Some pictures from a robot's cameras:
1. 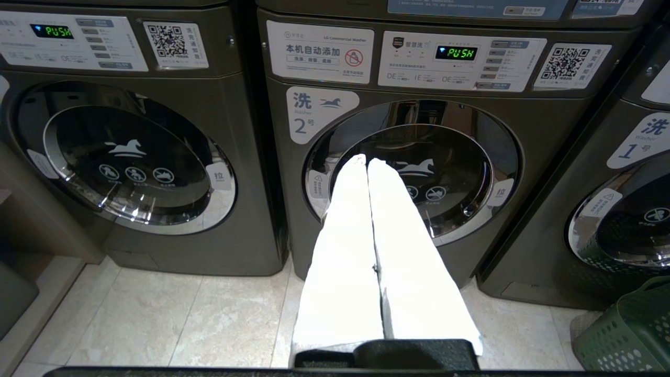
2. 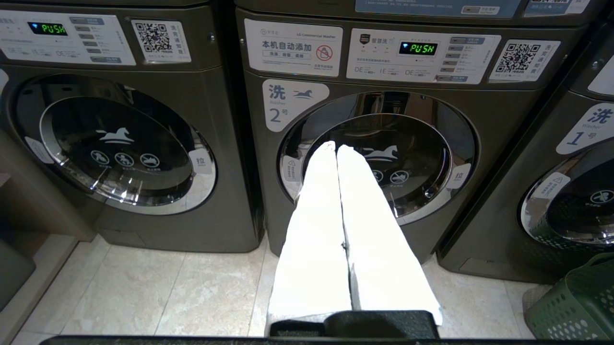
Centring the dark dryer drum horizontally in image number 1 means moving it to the left.
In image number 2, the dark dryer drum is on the right.
